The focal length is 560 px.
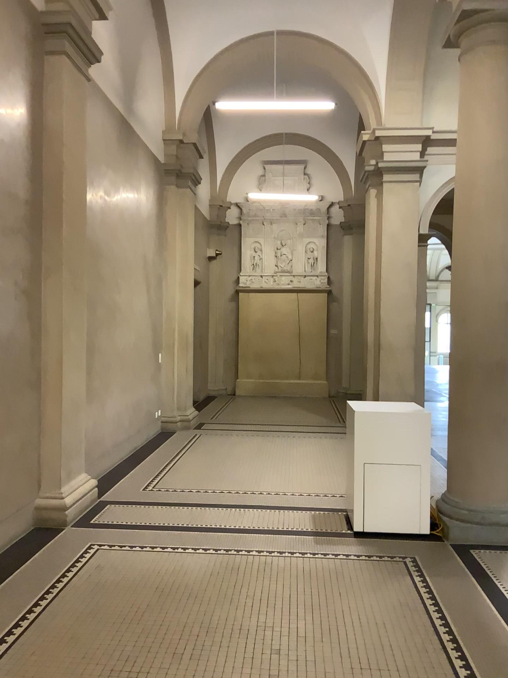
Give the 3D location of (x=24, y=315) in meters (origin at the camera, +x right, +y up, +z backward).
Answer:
(-1.78, 0.13, -4.39)

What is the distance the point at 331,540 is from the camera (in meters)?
4.36

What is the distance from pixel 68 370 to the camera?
15.8 feet

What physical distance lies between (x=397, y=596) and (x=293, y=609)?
26.3 inches

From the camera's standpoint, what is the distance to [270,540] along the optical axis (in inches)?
170

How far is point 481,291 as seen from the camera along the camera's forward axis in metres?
4.42

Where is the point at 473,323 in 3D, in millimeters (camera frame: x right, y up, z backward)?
(1766, 68, -4512)

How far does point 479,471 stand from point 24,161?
4319mm

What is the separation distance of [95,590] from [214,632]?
0.89 m

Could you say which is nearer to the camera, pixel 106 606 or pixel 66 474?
pixel 106 606

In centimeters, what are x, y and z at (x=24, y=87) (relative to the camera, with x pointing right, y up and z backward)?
(-179, 190, -440)

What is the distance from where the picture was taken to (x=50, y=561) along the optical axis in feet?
12.7

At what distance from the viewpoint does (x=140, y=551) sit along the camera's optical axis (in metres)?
4.10

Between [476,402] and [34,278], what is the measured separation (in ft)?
12.1

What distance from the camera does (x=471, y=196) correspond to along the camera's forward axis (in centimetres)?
452

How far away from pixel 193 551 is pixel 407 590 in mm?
1519

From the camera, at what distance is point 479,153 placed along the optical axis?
4543 mm

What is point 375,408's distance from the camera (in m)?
4.64

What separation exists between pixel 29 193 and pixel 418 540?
13.5ft
